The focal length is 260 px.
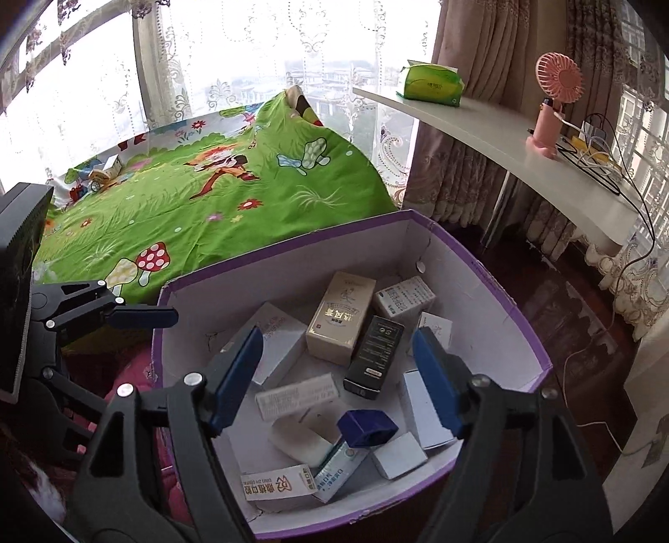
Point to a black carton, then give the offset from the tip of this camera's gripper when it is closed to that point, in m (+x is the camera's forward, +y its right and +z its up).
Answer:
(374, 356), offset (0.122, 0.036, -0.063)

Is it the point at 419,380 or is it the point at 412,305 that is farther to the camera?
the point at 412,305

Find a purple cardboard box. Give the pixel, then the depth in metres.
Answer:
(468, 287), 0.255 metres

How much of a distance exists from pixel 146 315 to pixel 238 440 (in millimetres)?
170

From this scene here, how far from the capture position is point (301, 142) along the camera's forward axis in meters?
0.411

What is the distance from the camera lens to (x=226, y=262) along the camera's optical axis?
24.2cm

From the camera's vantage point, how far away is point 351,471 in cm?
17.3

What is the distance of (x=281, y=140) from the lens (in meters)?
0.449

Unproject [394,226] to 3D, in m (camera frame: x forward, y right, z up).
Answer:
(0.307, 0.069, 0.040)

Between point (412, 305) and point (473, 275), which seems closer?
point (473, 275)

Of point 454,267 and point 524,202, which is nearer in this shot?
point 454,267

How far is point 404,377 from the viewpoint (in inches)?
9.14

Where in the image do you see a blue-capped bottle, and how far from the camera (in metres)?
(368, 427), 0.177 metres

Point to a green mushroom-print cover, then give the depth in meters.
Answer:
(200, 201), 0.345 meters

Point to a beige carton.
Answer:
(341, 318)

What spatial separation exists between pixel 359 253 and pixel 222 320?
7.47 inches

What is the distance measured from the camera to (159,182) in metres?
0.414

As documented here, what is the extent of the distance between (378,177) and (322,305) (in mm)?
189

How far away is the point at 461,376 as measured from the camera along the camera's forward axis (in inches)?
2.99

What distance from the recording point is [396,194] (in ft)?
3.470

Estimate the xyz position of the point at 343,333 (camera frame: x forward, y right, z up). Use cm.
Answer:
(25.7, 0.5, -7.5)

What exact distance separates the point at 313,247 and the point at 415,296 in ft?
0.446

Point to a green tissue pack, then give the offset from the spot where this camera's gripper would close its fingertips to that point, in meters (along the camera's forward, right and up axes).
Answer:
[430, 83], offset (0.294, 0.193, 0.408)
